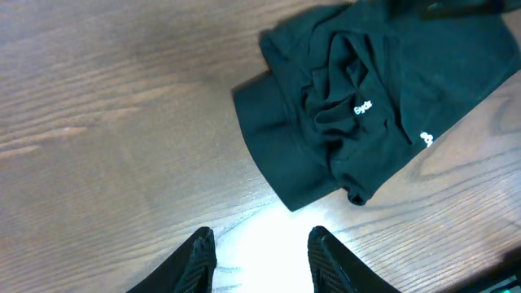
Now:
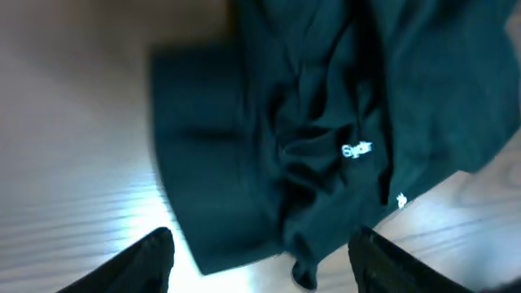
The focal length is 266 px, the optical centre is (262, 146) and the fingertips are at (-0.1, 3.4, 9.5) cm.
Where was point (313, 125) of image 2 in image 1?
[331, 102]
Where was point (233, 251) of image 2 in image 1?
[306, 192]
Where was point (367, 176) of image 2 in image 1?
[379, 124]
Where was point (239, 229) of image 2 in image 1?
[306, 178]
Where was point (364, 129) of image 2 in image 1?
[362, 93]
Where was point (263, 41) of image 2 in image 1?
[284, 68]
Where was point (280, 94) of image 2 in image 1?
[305, 92]
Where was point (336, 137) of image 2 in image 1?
[349, 104]
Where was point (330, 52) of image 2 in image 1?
[327, 58]
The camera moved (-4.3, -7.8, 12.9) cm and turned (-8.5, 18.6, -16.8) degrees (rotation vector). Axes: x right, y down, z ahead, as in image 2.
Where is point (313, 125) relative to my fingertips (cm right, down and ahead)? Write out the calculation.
In image 1: (331, 102)
Lens distortion: small
Without the rotation = (331, 102) rotated by (8.5, -18.6, 16.8) degrees = (260, 72)
Parallax in x = 260 - 313 = -53 px
Pixels from centre = 260 - 262 = -2 px
Depth = (focal length × move right - pixels from centre × move ahead) / parallax = (266 × (-4.3) - (-2) × 12.9) / (-53) = (-1143.8 - (-25.8)) / (-53) = -1118 / (-53) = 21.1 cm
Right of the camera = (x - centre x) × depth / focal length = (313 - 262) × 21.1 / 266 = 4.0 cm
Down from the camera = (y - centre y) × depth / focal length = (125 - 146) × 21.1 / 266 = -1.7 cm
From the fingertips = (right, down, depth) - fingertips = (4.0, -1.7, 21.1) - (-0.1, 3.4, 9.5) = (4.1, -5.1, 11.6) cm
Is that point where the fingertips would close? no
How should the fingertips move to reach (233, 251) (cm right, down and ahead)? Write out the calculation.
In image 1: (306, 192)
Lens distortion: small
Without the rotation = (306, 192) rotated by (8.5, -18.6, 16.8) degrees = (211, 150)
Parallax in y = 150 - 251 = -101 px
Pixels from centre = 150 - 146 = 4 px
Depth = (focal length × move down - pixels from centre × move ahead) / parallax = (266 × (-7.8) - 4 × 12.9) / (-101) = (-2074.8 - 51.6) / (-101) = -2126.4 / (-101) = 21.1 cm
Right of the camera = (x - centre x) × depth / focal length = (233 - 262) × 21.1 / 266 = -2.3 cm
Down from the camera = (y - centre y) × depth / focal length = (251 - 146) × 21.1 / 266 = 8.3 cm
From the fingertips = (right, down, depth) - fingertips = (-2.3, 8.3, 21.1) - (-0.1, 3.4, 9.5) = (-2.2, 4.9, 11.6) cm
Is that point where the fingertips would close? no
